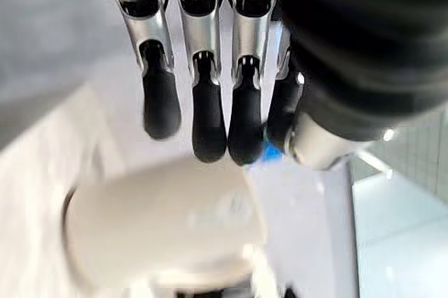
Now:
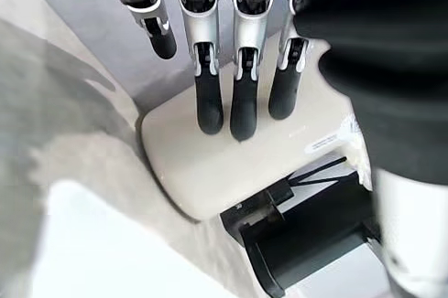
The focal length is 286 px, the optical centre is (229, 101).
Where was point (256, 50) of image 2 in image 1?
on the gripper
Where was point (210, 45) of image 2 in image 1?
on the gripper
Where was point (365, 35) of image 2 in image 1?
on the gripper
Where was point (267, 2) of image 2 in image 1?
on the gripper
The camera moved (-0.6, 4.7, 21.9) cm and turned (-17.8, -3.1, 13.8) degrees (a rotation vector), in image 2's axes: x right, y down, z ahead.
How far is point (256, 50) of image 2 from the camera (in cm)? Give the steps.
Same point in image 1: it moves with the camera, so can't triangulate
Depth by eye ≈ 13.2 cm
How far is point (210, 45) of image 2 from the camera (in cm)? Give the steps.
Same point in image 1: it moves with the camera, so can't triangulate
Depth by eye ≈ 13.1 cm
